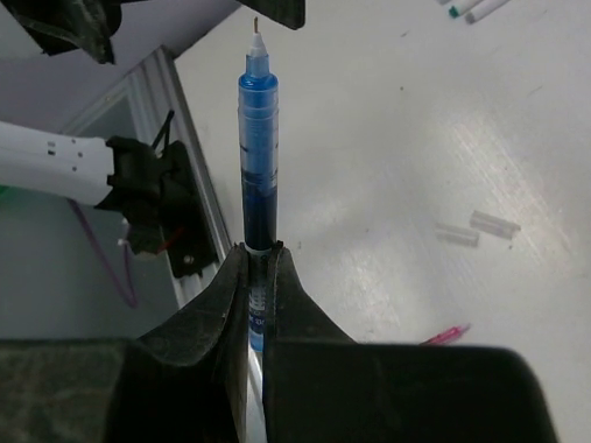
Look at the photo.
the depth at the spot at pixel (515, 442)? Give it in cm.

Around 3.1cm.

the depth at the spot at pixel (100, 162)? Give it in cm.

Around 49.1cm.

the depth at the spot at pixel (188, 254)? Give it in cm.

Around 60.3cm.

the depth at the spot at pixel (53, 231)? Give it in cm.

Around 77.1cm.

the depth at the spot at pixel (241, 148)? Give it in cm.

Around 11.7cm.

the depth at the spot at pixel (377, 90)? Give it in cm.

Around 54.1cm.

